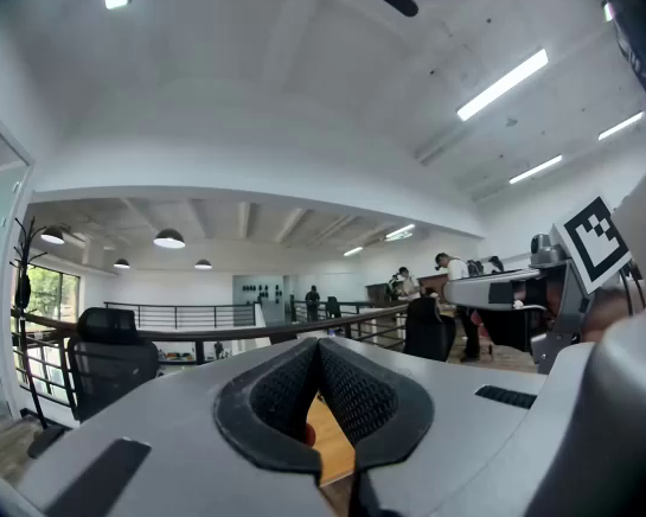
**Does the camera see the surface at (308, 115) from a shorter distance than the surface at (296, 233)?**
Yes

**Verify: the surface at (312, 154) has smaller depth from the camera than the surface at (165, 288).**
Yes

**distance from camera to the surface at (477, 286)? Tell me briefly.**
The camera is 13 cm from the surface at (477, 286).

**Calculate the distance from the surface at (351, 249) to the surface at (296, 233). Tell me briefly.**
They're about 222 cm apart.

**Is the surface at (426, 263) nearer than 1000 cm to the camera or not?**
Yes

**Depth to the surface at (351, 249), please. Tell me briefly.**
693 cm or so.

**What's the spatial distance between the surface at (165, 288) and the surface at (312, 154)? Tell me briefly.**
roughly 650 cm

